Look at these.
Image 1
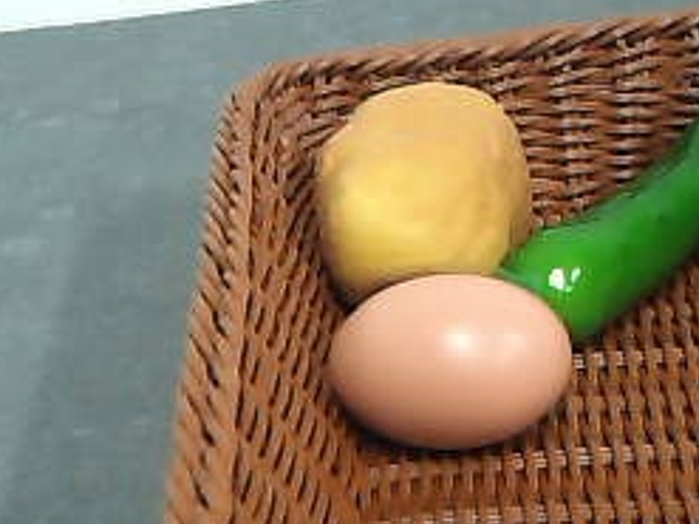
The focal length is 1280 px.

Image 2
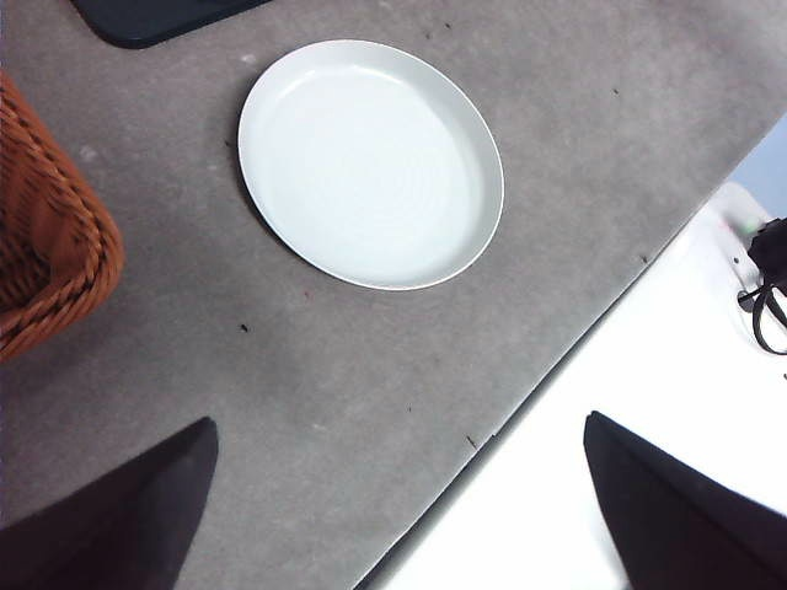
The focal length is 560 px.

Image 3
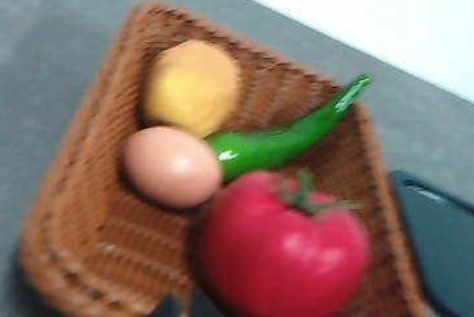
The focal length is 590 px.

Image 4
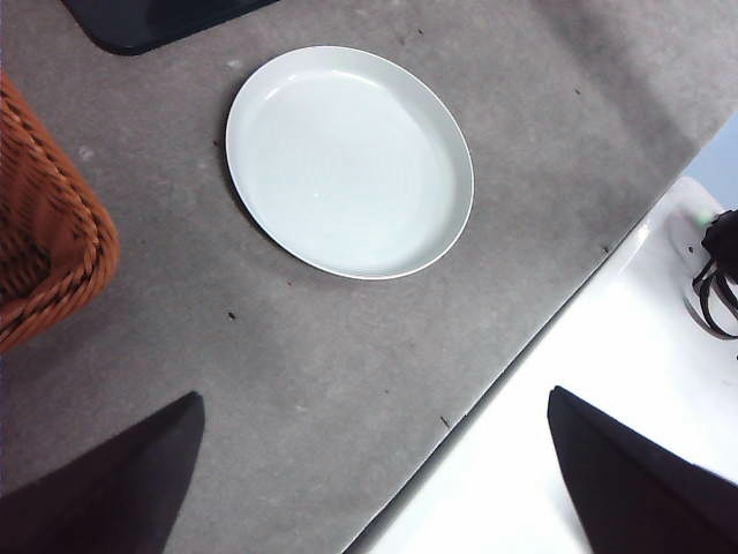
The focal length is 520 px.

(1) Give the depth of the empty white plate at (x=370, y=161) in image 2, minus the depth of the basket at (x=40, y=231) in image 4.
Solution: 11 cm.
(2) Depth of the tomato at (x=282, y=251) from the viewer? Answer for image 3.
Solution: About 27 cm.
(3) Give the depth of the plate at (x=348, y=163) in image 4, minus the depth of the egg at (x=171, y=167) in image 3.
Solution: 6 cm.
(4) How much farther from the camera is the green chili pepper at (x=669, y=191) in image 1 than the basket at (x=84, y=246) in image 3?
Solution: 7 cm.
